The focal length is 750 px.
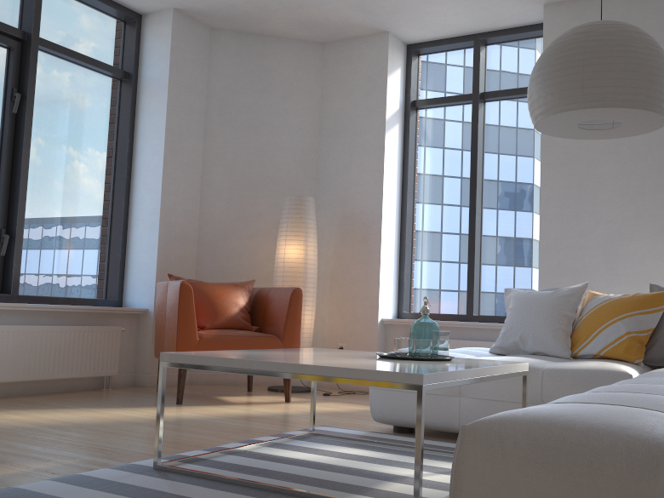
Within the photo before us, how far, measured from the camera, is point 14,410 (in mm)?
4288

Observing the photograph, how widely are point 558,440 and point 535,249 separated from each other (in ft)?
15.4

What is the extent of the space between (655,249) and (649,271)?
16 centimetres

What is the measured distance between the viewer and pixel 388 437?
3801mm

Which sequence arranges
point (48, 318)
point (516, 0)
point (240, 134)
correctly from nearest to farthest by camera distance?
point (48, 318) < point (516, 0) < point (240, 134)

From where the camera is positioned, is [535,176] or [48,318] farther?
[535,176]

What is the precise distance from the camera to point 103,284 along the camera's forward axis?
6.02 m

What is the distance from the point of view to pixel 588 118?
3.09 meters

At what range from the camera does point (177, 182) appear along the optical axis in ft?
19.9

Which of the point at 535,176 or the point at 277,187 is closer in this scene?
the point at 535,176

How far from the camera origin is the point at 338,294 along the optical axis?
20.8 ft

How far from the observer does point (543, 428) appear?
1.46 metres

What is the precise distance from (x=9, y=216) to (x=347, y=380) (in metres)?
3.68

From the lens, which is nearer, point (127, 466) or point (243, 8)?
point (127, 466)

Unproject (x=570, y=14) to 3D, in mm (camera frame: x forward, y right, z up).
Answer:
(5530, 1759, 1730)

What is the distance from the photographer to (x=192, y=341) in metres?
4.87

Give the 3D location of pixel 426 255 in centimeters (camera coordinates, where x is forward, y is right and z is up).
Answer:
(645, 81, -6)

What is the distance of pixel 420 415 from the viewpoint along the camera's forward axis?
2.30 meters

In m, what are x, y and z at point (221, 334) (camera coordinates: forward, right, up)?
(5.00, -0.73, -0.56)

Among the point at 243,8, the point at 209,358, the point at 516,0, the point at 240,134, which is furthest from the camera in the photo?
the point at 240,134

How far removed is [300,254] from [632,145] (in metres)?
2.55

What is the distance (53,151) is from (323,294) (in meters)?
2.41

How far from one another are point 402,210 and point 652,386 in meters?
4.25
